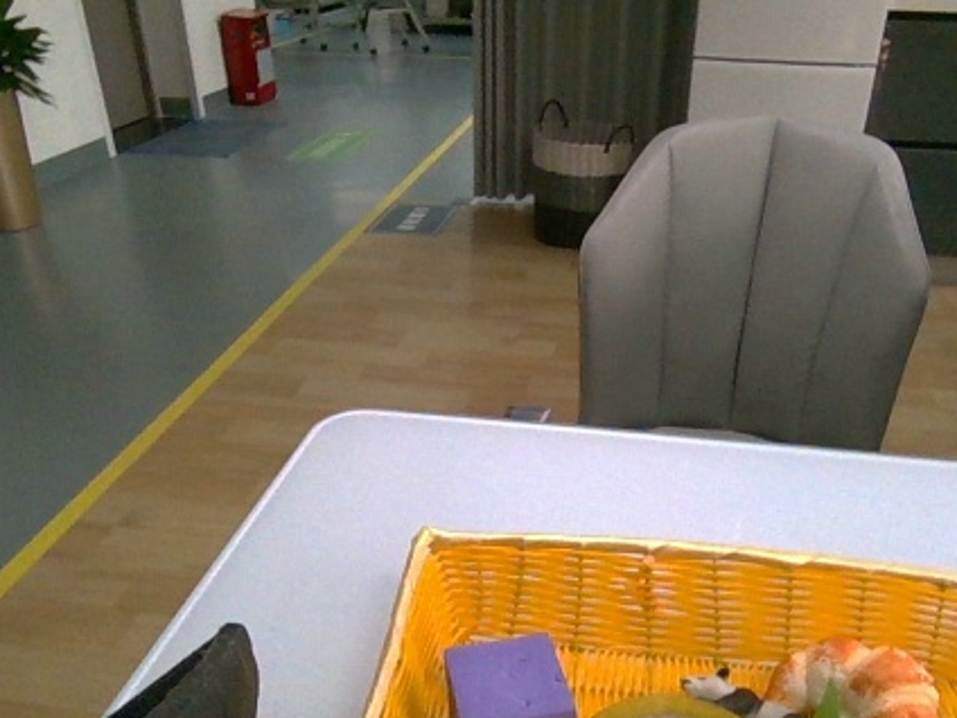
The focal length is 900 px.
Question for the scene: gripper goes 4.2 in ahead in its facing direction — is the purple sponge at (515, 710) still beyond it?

yes

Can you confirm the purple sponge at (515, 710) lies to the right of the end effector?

no

